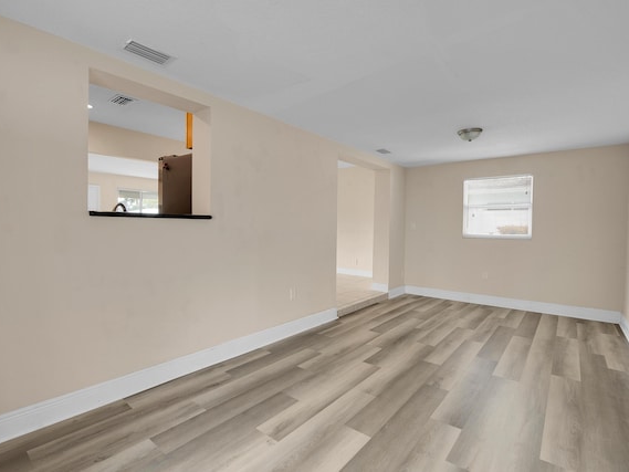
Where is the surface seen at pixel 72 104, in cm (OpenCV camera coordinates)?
(-161, -87, 206)

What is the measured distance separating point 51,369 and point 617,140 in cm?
642

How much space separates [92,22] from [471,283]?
19.6 feet

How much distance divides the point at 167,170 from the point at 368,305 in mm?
3597

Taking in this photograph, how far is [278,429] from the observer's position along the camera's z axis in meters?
2.03

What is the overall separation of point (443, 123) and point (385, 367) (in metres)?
2.70

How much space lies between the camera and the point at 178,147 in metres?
4.77

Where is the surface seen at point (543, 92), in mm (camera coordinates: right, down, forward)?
(1944, -1224, 2816)

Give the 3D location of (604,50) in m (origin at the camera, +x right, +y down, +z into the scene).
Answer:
(1.87, -1.20, 2.16)

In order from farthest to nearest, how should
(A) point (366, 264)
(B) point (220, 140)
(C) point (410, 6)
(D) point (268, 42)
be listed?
(A) point (366, 264), (B) point (220, 140), (D) point (268, 42), (C) point (410, 6)

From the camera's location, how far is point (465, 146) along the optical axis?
4672 millimetres

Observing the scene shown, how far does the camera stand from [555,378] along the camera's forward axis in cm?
285

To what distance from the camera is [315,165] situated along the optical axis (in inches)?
162

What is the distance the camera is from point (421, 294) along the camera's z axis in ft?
20.3

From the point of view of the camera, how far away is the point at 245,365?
9.67ft

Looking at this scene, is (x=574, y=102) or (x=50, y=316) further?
(x=574, y=102)

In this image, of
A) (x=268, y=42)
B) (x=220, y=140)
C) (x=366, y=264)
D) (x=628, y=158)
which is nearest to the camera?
(x=268, y=42)

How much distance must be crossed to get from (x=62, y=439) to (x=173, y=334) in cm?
93

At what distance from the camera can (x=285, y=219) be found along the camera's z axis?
3679mm

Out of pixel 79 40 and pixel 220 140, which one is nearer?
pixel 79 40

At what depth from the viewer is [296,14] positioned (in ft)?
5.95

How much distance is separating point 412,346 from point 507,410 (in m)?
1.22

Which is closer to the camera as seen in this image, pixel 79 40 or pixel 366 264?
pixel 79 40
